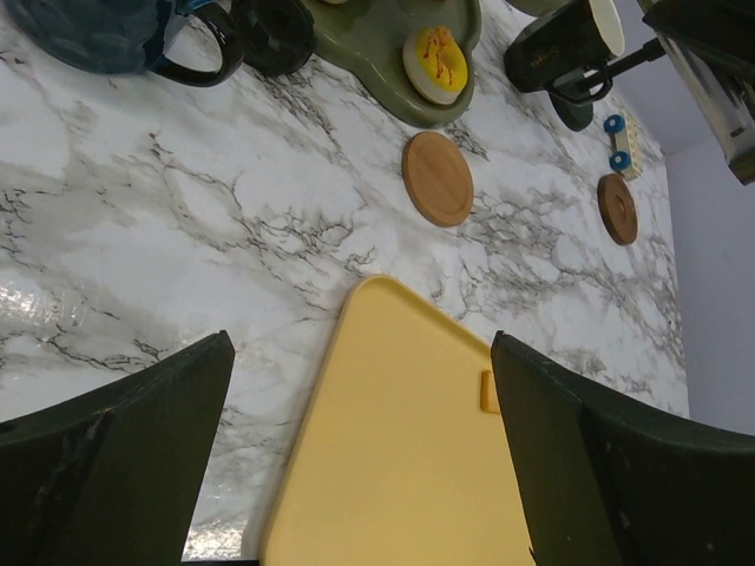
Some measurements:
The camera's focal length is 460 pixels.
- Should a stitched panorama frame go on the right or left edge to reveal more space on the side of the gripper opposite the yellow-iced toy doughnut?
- Left.
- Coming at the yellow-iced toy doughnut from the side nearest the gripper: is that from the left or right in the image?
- Left.
